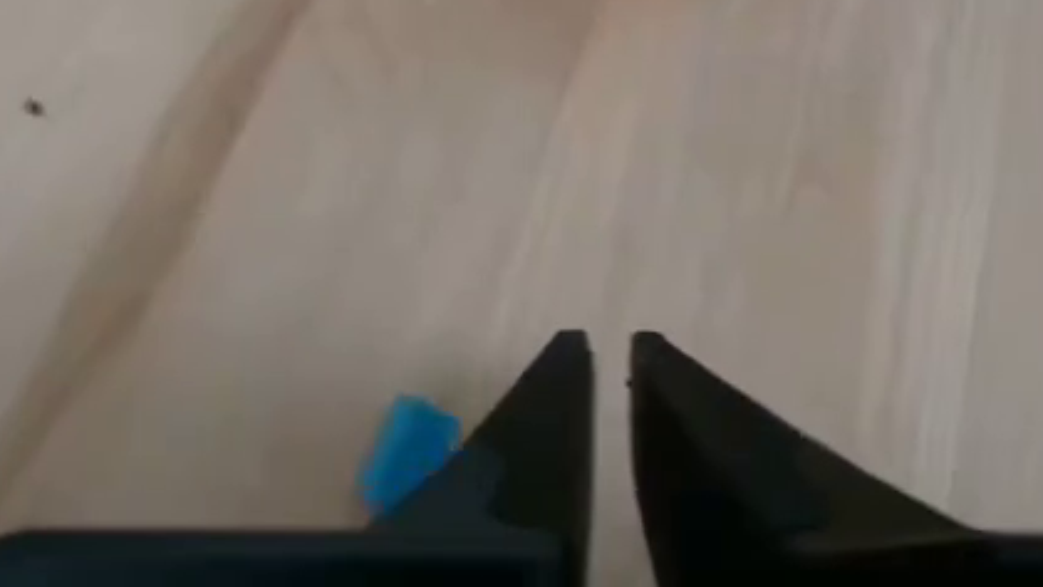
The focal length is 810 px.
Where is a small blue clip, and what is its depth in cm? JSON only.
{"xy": [410, 447], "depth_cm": 12.0}
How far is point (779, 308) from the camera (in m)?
0.15
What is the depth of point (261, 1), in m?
0.13
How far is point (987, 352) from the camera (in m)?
0.16
